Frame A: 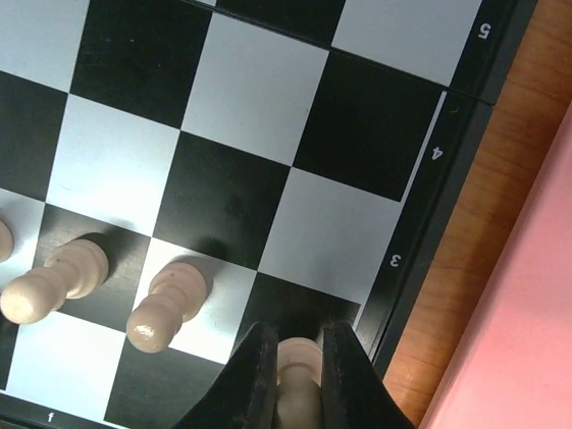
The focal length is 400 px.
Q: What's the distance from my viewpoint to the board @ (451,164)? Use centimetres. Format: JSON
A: {"answer_cm": 10.7}
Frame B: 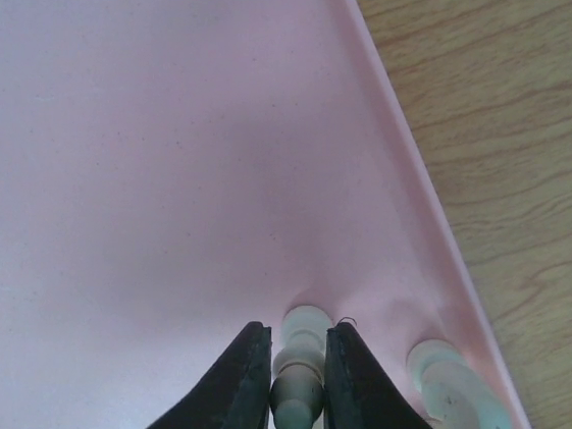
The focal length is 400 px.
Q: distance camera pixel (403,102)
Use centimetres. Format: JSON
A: {"answer_cm": 11.8}
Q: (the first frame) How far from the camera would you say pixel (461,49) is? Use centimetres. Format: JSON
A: {"answer_cm": 10.1}
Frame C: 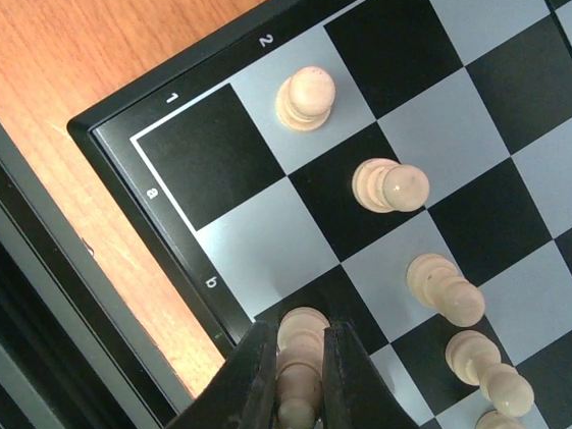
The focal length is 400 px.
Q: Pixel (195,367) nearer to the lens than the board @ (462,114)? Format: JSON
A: {"answer": false}
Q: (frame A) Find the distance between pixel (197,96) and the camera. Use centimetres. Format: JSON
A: {"answer_cm": 10.6}
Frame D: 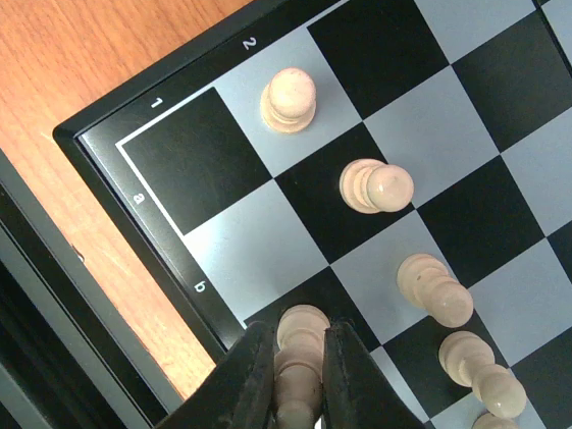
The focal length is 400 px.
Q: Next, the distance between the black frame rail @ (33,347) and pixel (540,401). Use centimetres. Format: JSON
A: {"answer_cm": 18.4}
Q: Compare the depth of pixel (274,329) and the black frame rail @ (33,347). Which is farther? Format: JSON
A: {"answer": "black frame rail @ (33,347)"}
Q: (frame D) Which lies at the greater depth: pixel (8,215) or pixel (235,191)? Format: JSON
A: {"answer": "pixel (8,215)"}
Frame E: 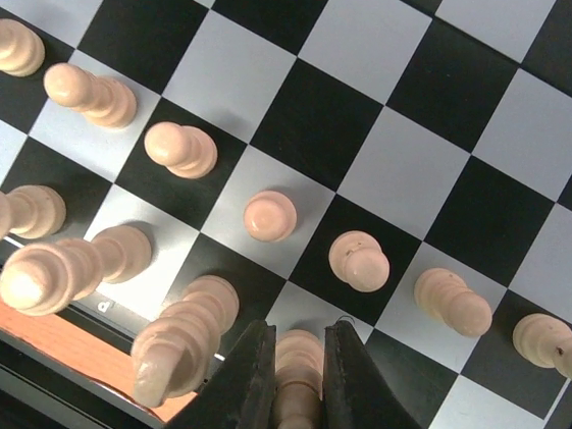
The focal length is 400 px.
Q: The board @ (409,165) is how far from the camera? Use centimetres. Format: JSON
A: {"answer_cm": 12.5}
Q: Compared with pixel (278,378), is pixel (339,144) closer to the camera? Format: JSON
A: {"answer": false}
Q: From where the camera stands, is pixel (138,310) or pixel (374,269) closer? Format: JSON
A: {"answer": "pixel (374,269)"}
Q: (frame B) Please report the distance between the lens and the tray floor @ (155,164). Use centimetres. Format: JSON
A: {"answer_cm": 12.1}
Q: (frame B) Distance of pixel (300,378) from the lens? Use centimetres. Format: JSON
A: {"answer_cm": 8.8}
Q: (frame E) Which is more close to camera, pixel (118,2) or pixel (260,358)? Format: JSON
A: {"answer": "pixel (260,358)"}
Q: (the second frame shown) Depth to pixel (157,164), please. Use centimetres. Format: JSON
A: {"answer_cm": 12.1}
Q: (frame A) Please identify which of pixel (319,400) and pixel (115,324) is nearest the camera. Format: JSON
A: {"answer": "pixel (319,400)"}
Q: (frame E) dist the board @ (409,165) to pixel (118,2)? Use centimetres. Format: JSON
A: {"answer_cm": 10.6}
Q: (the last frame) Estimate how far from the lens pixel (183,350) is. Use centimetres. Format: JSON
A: {"answer_cm": 7.9}
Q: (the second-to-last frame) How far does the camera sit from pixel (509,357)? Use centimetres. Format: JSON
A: {"answer_cm": 13.0}
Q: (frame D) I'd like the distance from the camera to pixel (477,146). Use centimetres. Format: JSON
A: {"answer_cm": 12.0}
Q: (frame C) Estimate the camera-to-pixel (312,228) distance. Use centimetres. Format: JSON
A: {"answer_cm": 12.2}
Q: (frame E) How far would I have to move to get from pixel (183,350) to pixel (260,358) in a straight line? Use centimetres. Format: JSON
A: {"answer_cm": 1.7}
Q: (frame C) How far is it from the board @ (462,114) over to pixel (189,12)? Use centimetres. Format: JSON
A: {"answer_cm": 9.2}
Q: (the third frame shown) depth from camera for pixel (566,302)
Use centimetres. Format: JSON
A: {"answer_cm": 13.0}
